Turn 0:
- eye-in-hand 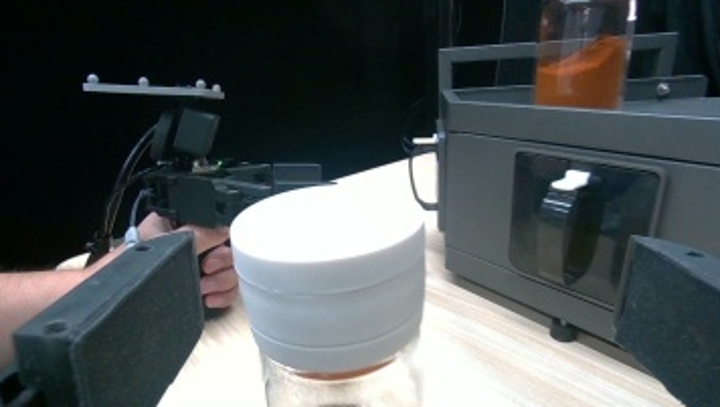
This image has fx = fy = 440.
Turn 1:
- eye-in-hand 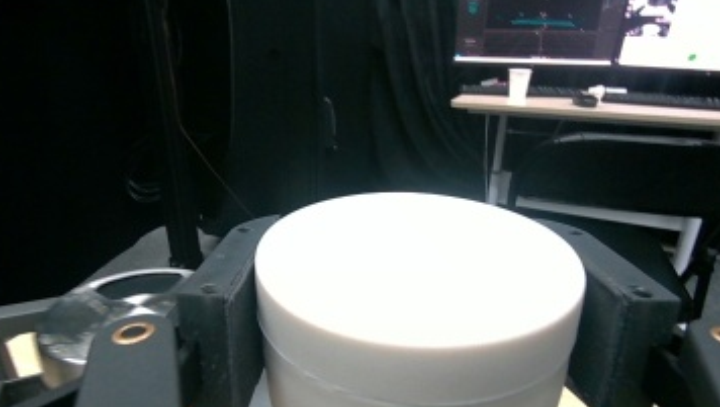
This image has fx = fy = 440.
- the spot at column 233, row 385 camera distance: 0.076 m.
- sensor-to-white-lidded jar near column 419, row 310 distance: 0.066 m.
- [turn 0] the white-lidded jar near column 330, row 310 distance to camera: 0.108 m.
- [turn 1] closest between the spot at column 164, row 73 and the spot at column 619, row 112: The spot at column 164, row 73.
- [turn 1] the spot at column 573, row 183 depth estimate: 0.982 m.
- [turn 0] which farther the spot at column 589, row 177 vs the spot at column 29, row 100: The spot at column 29, row 100.
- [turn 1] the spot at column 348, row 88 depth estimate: 2.030 m.
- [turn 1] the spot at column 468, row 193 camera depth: 2.342 m.
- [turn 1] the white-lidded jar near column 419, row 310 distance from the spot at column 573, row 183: 1.032 m.
